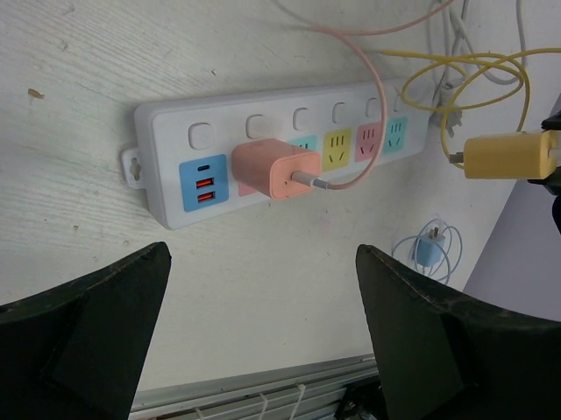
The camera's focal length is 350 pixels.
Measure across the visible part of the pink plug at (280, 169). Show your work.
Actual size ≈ 6.0 cm
Endpoints: (231, 169), (321, 169)
Size in the image = 321 - 231 = 90 px
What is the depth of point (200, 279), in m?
0.292
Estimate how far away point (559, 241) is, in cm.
71.1
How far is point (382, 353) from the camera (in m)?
0.115
